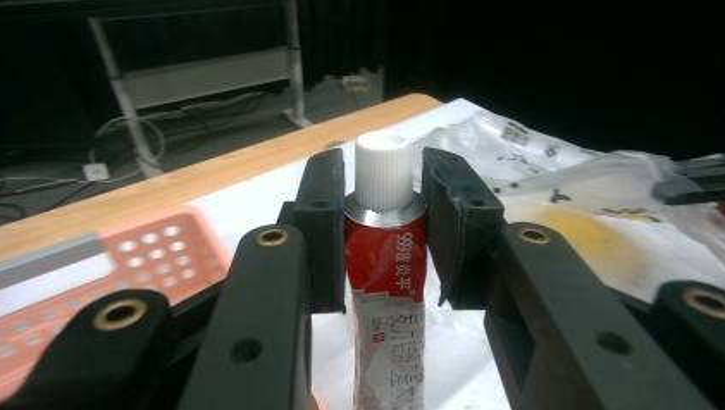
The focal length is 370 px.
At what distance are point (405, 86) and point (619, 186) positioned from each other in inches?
52.41

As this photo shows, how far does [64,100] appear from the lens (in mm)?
1352

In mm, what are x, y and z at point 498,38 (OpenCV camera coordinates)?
(391, -478, 1065)

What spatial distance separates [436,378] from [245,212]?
250mm

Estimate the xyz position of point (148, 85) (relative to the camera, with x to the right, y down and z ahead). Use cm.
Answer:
(-83.3, -46.7, 144.3)

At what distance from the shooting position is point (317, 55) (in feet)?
6.874

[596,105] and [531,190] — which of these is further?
[596,105]

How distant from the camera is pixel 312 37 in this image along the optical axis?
2013mm

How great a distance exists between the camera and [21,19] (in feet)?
2.406

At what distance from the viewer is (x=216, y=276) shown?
0.933 feet

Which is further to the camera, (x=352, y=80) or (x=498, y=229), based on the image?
(x=352, y=80)

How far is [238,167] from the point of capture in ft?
1.587

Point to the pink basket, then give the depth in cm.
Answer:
(102, 283), 26.7 cm

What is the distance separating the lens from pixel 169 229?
0.278 metres

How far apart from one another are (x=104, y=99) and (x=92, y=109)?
0.203 feet

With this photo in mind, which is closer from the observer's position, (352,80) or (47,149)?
(47,149)

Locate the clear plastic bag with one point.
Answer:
(584, 188)

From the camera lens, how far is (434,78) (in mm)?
1360
